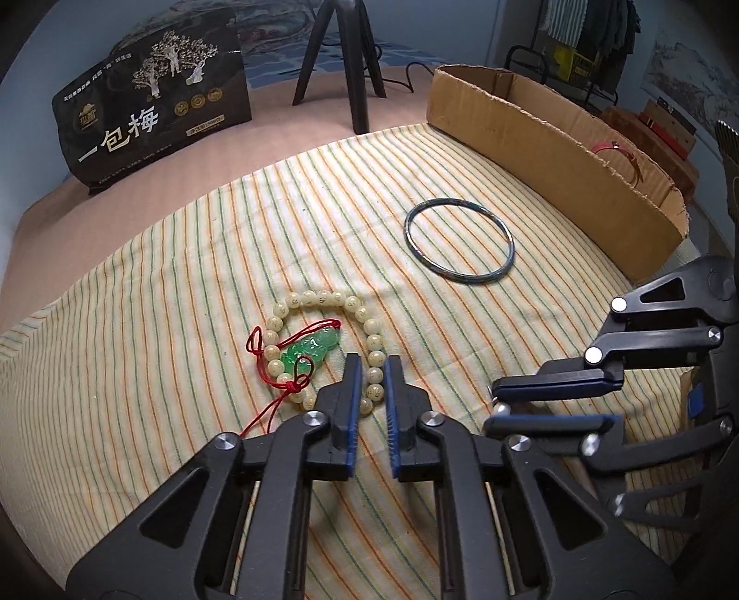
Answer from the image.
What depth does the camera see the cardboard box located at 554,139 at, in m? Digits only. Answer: 0.15
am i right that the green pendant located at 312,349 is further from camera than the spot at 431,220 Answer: no
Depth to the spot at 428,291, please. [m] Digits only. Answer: 0.14
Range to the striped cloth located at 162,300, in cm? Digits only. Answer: 13
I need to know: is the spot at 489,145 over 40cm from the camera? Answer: no
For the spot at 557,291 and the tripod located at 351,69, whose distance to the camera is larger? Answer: tripod located at 351,69
